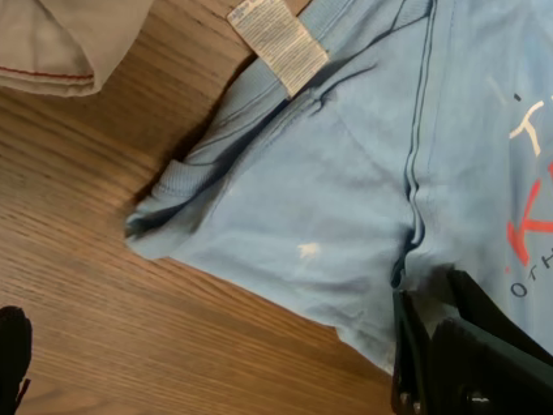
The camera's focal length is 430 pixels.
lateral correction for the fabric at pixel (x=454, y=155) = right
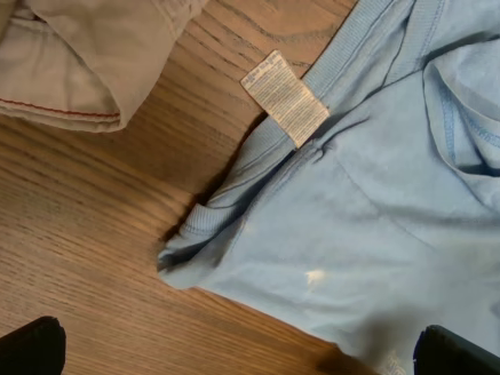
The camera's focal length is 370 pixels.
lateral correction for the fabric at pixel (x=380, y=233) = right
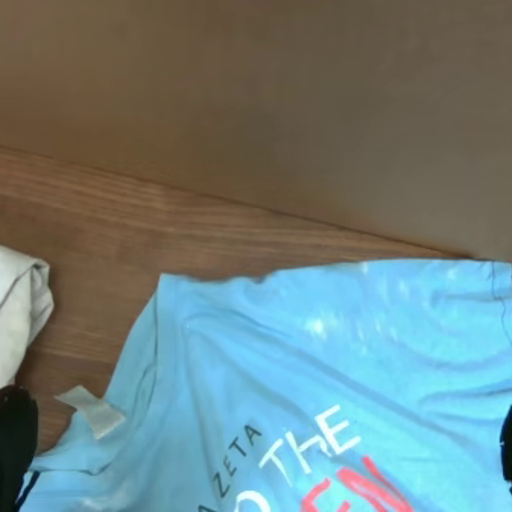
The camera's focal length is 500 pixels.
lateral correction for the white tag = left
